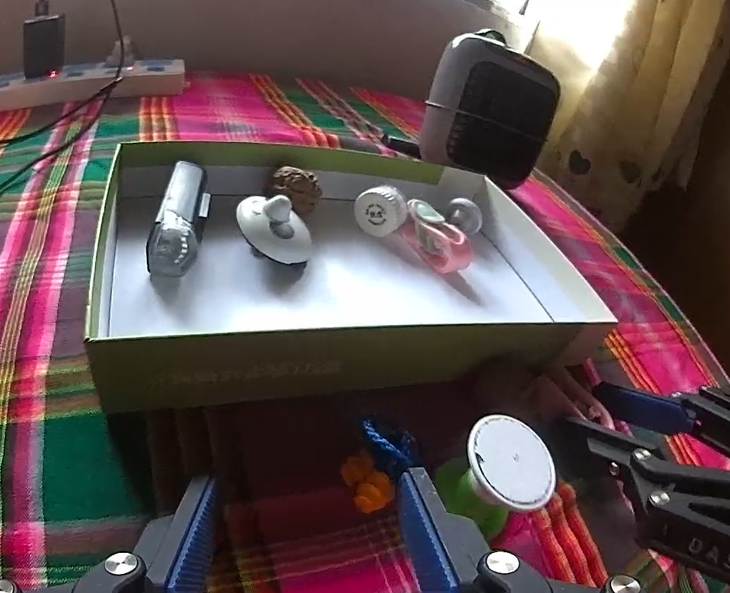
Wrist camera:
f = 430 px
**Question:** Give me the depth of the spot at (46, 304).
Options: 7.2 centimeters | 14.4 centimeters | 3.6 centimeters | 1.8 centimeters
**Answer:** 14.4 centimeters

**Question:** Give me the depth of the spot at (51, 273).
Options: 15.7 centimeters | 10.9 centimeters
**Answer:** 15.7 centimeters

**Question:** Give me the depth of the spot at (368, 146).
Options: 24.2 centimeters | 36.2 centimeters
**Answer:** 36.2 centimeters

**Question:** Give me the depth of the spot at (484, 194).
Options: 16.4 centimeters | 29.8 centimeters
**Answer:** 29.8 centimeters

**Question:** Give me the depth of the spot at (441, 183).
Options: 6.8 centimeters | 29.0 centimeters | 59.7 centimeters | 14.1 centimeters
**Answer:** 29.0 centimeters

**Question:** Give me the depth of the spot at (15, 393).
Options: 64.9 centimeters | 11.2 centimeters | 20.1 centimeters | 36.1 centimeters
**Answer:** 11.2 centimeters

